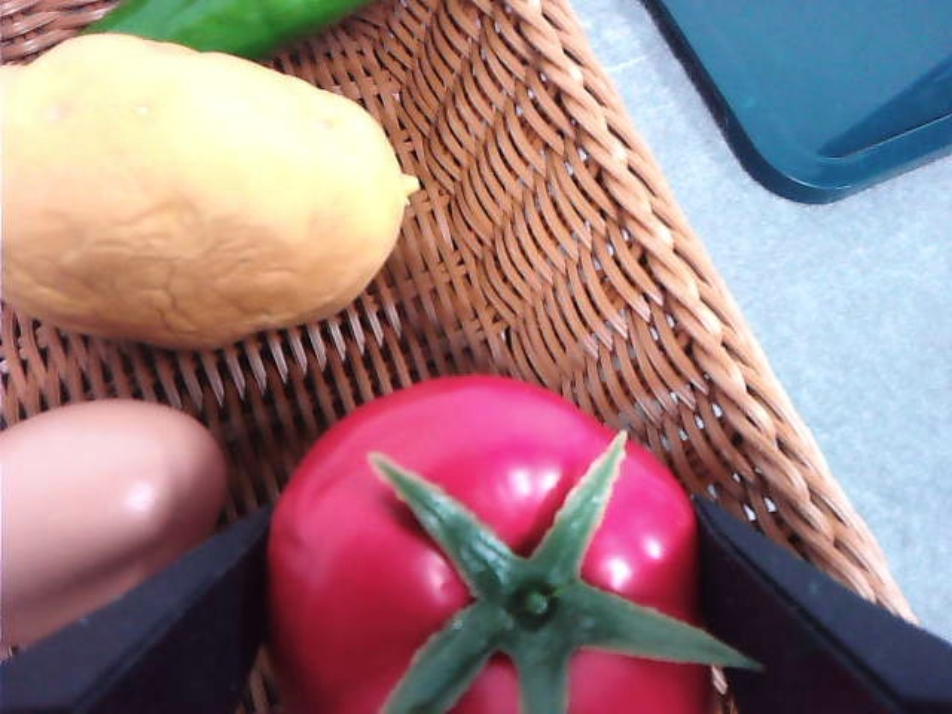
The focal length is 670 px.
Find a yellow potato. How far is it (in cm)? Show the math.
Location: (180, 195)
Opposite edges: (175, 348), (221, 54)
Apparent size = sqrt((221 - 175)**2 + (348 - 54)**2) = 298 px
Physical size ~ 6.3 cm
Distance from the camera = focal length * physical size / apparent size = 670 * 6.3 / 298 = 14.2 cm
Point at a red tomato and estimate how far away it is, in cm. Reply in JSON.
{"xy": [491, 565], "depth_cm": 8.6}
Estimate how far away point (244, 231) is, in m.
0.134
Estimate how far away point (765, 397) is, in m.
0.133
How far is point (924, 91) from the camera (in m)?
0.234
